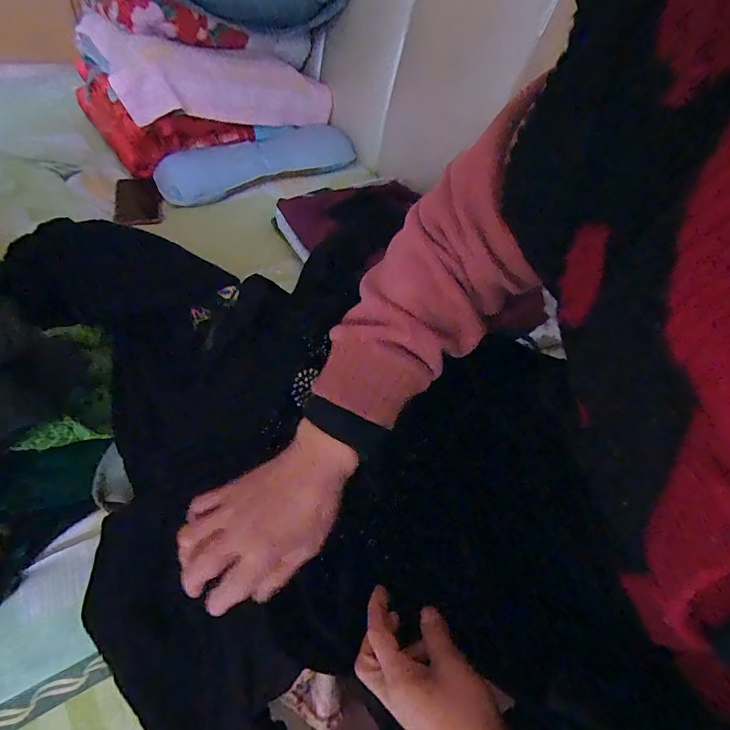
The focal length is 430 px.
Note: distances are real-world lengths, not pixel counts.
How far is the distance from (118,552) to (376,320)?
0.287m

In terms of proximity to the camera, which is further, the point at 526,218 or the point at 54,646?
the point at 54,646

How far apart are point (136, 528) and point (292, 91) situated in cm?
89.8

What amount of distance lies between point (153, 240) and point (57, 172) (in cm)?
54.9

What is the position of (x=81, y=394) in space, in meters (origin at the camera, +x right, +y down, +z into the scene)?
(-0.270, 0.028, 0.413)

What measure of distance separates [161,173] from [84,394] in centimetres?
53.4

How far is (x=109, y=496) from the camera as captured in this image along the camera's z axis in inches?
15.43

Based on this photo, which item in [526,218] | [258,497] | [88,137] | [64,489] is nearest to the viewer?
[526,218]

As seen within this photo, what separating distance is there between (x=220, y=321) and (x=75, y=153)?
2.580 ft

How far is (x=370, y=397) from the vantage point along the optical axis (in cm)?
31.2

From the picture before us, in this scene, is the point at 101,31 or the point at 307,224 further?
the point at 101,31

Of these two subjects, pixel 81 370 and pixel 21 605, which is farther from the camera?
pixel 81 370

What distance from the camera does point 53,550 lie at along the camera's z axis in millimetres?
365

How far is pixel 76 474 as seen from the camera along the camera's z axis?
38.4 cm

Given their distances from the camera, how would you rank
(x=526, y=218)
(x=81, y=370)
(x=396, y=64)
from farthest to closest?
(x=396, y=64)
(x=81, y=370)
(x=526, y=218)

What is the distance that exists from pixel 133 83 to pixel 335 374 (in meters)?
0.763

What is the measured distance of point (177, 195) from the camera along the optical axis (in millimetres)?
786

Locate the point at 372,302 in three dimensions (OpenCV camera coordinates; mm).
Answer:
(5, -46, 319)

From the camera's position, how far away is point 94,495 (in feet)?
1.271

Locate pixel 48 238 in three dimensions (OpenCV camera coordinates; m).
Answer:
(-0.363, -0.145, 0.499)

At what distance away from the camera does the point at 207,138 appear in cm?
85.9

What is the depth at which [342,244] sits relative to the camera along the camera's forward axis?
0.648 metres

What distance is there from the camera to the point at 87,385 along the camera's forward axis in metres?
0.418
